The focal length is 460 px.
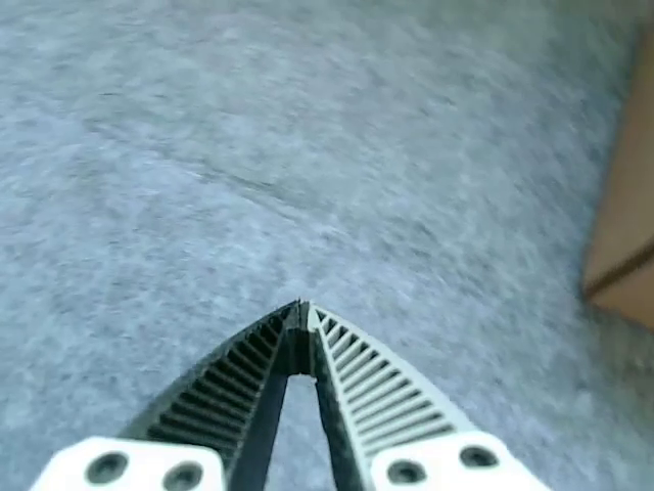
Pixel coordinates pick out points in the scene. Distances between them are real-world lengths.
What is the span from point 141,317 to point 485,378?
120mm

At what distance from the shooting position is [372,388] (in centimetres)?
9.4

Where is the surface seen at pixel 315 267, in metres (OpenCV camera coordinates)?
(-0.002, 0.010, 0.173)

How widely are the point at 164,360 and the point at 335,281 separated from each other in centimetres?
6.5

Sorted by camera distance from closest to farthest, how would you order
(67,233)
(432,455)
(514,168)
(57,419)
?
(432,455) → (57,419) → (67,233) → (514,168)

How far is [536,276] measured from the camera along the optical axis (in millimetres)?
179

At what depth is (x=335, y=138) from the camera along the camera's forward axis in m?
0.200

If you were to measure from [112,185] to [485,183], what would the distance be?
151mm

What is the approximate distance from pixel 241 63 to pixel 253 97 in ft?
0.068

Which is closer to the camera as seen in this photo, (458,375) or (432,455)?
(432,455)

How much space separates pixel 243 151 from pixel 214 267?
0.053m

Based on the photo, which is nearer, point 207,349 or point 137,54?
point 207,349

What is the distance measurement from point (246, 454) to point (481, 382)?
10.4cm

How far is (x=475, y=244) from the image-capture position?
183 mm

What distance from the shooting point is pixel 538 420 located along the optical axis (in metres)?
0.156

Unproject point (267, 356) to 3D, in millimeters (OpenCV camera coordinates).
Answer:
(-12, 27, 110)

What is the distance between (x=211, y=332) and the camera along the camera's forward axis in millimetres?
159

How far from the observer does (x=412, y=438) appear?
3.18 inches

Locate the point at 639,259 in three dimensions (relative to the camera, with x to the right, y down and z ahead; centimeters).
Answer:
(10.0, 0.6, 14.5)

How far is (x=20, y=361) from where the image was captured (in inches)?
5.90

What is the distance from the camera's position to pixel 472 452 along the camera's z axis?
7.6 centimetres

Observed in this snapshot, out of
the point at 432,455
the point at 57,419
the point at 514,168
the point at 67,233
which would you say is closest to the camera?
the point at 432,455

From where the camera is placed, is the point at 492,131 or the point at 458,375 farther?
the point at 492,131
